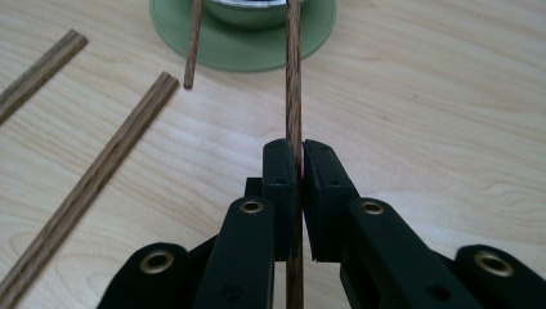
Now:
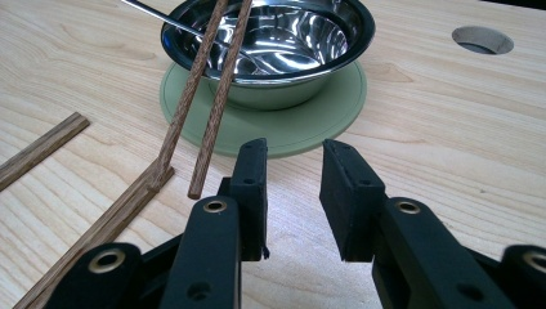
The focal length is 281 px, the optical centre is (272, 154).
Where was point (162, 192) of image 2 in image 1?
[172, 100]
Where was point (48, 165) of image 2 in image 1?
[61, 80]
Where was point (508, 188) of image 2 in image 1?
[433, 94]
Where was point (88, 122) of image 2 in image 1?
[85, 40]
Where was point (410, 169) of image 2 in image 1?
[366, 80]
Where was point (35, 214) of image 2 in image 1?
[64, 120]
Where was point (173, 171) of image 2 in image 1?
[177, 83]
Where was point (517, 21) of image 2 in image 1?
out of view
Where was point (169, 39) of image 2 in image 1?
out of view
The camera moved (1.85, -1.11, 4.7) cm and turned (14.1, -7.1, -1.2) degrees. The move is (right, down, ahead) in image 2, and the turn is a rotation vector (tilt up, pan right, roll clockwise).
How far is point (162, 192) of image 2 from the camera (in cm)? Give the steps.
In image 1: (172, 100)
Lens distortion: small
Corrected for the turn = (172, 100) rotated by (-14.1, 7.1, 1.2) degrees = (212, 169)
Shift in x = 212 - 162 = 50 px
Pixels from centre = 212 - 272 = -60 px
Depth = (focal length * move right - pixels from centre * move ahead) / shift = (281 * 1.85 - (-60) * 4.7) / 50 = (519.85 - (-282)) / 50 = 801.85 / 50 = 16.0 cm
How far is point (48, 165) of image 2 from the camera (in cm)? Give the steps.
In image 1: (61, 80)
Lens distortion: small
Corrected for the turn = (61, 80) rotated by (-14.1, 7.1, 1.2) degrees = (117, 150)
Shift in x = 117 - 48 = 69 px
Pixels from centre = 117 - 272 = -155 px
Depth = (focal length * move right - pixels from centre * move ahead) / shift = (281 * 1.85 - (-155) * 4.7) / 69 = (519.85 - (-728.5)) / 69 = 1248.35 / 69 = 18.1 cm
